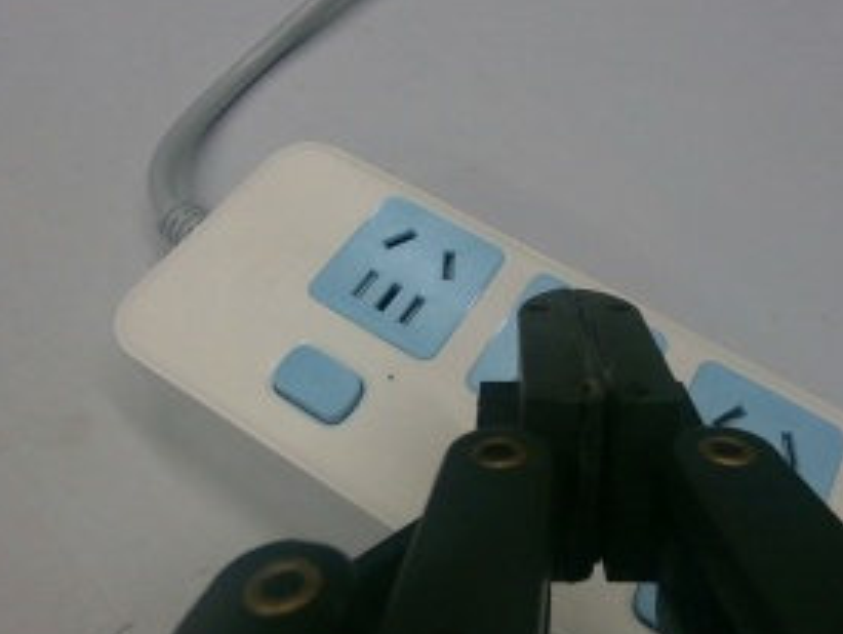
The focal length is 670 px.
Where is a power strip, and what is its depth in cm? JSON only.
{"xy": [321, 315], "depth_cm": 14.7}
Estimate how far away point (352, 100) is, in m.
0.219
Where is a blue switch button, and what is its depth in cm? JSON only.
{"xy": [315, 383], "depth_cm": 13.8}
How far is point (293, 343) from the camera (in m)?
0.144
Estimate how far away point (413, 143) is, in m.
0.212
